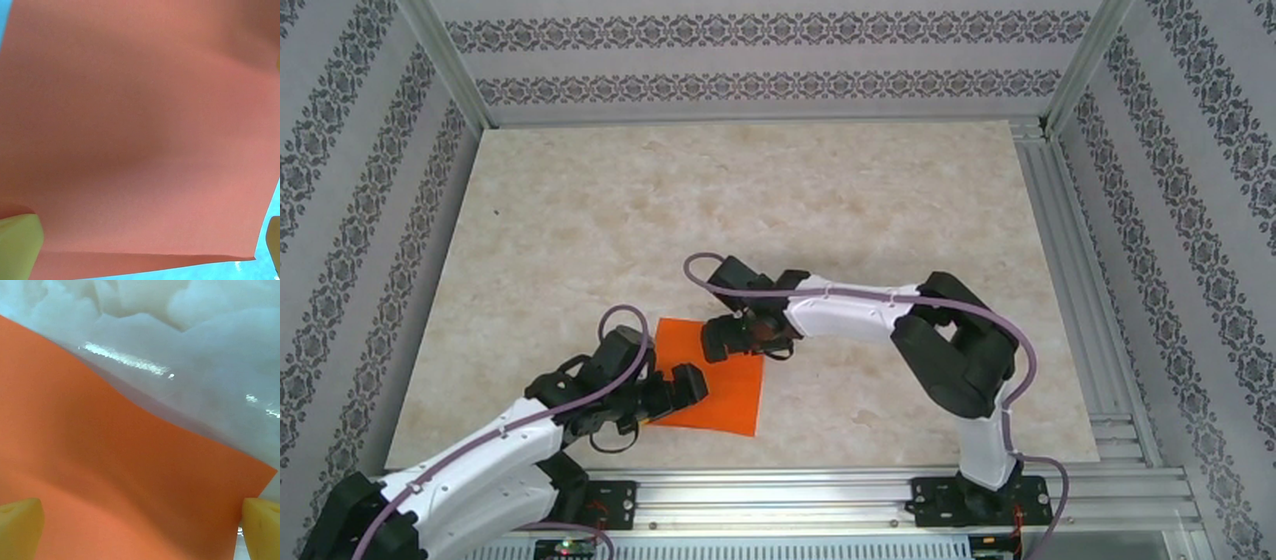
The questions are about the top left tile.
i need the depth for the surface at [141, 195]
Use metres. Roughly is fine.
0.12 m
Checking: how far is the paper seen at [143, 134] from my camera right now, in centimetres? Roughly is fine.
11 cm
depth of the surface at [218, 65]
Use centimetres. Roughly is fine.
12 cm
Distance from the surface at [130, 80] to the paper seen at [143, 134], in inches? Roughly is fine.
1 in
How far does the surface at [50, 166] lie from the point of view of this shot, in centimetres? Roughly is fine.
9 cm
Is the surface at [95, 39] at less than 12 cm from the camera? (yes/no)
yes
